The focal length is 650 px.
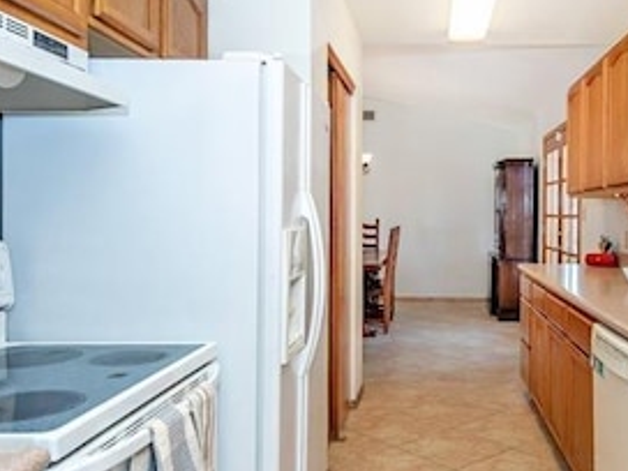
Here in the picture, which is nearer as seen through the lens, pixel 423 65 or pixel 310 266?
pixel 310 266

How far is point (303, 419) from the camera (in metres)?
2.12

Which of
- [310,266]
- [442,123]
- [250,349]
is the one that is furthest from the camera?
[442,123]

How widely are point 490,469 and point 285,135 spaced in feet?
6.83

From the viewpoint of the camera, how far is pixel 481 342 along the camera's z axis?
6.07 metres

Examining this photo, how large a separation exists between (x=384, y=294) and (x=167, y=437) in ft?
17.8

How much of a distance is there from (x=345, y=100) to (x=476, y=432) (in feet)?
6.91

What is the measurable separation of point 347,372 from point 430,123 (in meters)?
5.78

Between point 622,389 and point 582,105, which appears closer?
point 622,389

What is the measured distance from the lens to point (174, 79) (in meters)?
1.82

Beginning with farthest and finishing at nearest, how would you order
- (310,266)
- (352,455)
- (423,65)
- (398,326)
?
(398,326)
(423,65)
(352,455)
(310,266)

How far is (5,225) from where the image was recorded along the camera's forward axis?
1.88m

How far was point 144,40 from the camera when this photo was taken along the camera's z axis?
2175 mm

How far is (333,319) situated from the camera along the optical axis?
11.4 feet

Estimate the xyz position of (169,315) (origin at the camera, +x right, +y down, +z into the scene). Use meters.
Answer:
(-0.36, 0.21, 1.82)

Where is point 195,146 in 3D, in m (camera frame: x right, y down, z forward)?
(-0.30, -0.24, 1.80)

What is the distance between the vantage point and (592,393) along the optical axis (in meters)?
2.34

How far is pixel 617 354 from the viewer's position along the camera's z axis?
1.93 metres

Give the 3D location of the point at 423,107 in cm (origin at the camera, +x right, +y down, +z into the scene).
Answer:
(157, -178, 889)

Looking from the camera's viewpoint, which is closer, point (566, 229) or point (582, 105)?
point (582, 105)

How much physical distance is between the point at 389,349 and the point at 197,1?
3.90 metres

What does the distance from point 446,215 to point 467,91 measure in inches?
105

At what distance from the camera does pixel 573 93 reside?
402cm
